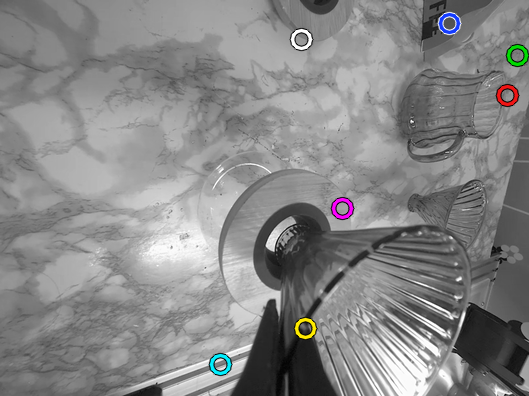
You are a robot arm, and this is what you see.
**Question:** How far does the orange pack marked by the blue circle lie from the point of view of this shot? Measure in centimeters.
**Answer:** about 26.7 cm

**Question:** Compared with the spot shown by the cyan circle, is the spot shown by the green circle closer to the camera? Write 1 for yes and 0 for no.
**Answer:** 0

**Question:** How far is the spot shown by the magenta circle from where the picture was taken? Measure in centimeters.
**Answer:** about 16.3 cm

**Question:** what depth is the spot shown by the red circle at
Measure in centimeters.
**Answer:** about 42.0 cm

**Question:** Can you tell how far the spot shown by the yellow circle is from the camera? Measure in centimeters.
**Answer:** about 7.0 cm

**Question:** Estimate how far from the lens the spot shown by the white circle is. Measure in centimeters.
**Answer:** about 24.0 cm

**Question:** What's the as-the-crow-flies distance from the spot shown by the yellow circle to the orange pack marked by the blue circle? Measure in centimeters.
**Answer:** about 40.1 cm

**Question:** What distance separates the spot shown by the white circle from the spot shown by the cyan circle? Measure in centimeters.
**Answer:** about 39.2 cm

